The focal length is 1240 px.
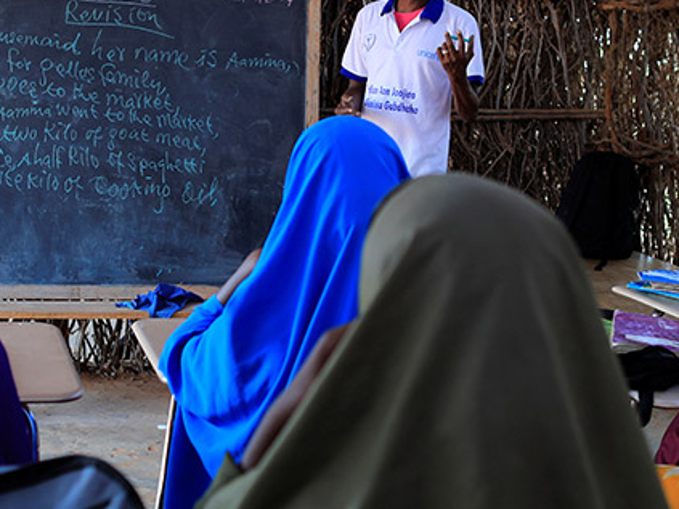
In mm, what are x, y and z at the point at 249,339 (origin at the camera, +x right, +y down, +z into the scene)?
(-184, 172, 2526)

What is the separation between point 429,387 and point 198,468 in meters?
1.90

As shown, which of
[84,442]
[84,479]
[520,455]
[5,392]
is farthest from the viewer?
[84,442]

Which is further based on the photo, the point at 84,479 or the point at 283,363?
the point at 283,363

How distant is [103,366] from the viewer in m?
5.59

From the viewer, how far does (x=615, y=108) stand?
589cm

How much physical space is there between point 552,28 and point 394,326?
4.95 meters

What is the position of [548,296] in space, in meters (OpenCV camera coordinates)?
(0.19, 0.04, 1.13)

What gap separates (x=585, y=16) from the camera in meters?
5.92

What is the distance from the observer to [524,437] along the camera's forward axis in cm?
109

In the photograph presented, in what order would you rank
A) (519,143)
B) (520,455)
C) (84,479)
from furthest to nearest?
(519,143)
(84,479)
(520,455)

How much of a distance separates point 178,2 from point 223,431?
2.97m

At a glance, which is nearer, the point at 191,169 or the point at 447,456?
the point at 447,456

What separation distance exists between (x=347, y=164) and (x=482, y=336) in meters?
1.42

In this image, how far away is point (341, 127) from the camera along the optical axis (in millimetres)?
2572

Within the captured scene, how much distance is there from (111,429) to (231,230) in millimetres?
1021

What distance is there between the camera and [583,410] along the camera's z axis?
1.14 meters

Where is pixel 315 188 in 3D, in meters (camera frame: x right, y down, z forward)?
(-0.05, -0.13, 2.50)

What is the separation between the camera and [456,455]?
1.09 metres

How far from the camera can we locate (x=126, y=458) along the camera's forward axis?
4420 millimetres

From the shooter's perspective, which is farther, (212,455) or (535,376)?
(212,455)

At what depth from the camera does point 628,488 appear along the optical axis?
1144mm

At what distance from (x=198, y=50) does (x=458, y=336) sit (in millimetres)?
4238
